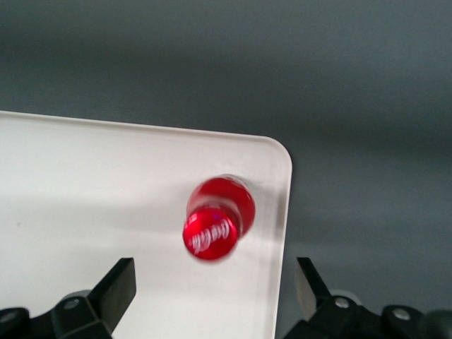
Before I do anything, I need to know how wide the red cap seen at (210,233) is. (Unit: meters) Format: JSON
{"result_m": 0.027}
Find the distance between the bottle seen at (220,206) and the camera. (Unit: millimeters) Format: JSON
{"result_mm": 141}
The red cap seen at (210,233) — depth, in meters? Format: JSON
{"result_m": 0.134}
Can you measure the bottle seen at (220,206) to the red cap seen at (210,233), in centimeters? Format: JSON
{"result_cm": 1.5}
